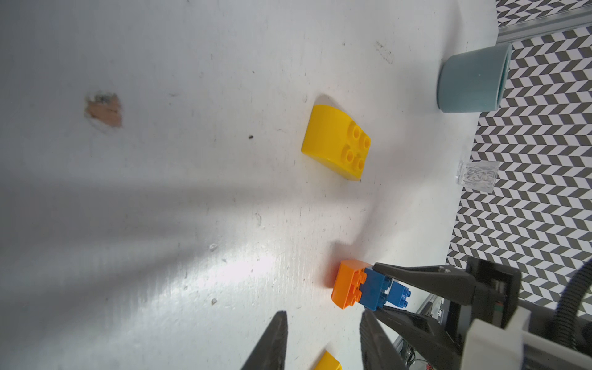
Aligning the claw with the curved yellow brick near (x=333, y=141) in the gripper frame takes 1 inch to the right and 2 inches up.
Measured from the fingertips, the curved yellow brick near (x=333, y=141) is 4 inches away.
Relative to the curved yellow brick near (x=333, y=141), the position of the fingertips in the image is lower.
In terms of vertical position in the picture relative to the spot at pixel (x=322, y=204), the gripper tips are further down.
